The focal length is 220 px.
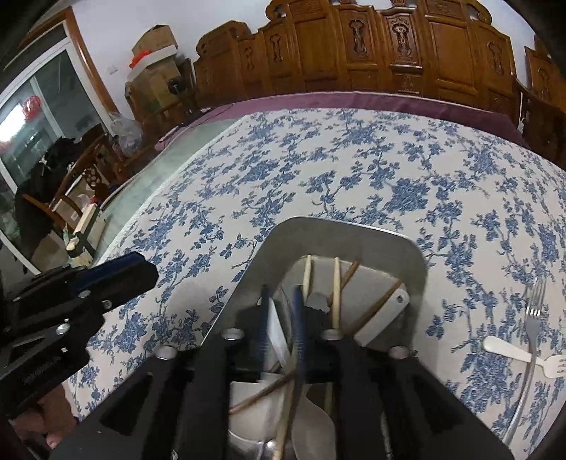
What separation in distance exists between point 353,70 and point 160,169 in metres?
0.979

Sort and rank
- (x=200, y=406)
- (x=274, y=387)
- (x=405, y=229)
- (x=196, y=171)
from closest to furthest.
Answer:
(x=200, y=406)
(x=274, y=387)
(x=405, y=229)
(x=196, y=171)

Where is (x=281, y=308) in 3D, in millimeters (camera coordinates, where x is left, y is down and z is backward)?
(0, 62, -187)

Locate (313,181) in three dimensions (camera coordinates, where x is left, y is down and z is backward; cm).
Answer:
(-4.2, -7.7, -28.6)

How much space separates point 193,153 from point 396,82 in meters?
0.942

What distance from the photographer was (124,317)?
0.757 feet

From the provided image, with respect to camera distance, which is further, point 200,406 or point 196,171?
point 196,171

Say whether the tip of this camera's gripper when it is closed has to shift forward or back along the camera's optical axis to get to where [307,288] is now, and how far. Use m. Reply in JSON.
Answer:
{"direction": "forward", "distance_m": 0.056}

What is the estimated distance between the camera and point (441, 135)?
285 millimetres

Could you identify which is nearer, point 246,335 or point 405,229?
point 246,335

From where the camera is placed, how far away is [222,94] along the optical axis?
131.4 centimetres

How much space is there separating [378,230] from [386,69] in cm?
105.4

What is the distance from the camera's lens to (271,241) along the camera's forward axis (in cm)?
17.6

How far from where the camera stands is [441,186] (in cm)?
21.6

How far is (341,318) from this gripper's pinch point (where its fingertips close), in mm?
65

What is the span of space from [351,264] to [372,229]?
53mm

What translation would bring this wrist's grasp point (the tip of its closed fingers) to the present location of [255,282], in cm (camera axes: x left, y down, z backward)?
(2.2, -0.2, -4.0)

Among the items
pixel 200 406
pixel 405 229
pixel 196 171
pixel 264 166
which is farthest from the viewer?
pixel 196 171

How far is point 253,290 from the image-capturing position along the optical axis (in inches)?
6.65

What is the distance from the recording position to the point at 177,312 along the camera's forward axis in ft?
0.705

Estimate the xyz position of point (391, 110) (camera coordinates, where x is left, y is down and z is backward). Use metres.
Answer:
(-0.398, -0.464, -0.618)

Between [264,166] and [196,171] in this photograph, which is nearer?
[264,166]

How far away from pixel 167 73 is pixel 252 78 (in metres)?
0.789

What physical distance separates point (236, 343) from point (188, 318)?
6.31 inches

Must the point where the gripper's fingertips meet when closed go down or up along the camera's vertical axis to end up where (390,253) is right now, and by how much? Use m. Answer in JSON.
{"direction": "up", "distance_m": 0.025}

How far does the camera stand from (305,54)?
2.823 feet

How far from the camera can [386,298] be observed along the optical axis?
0.158 meters
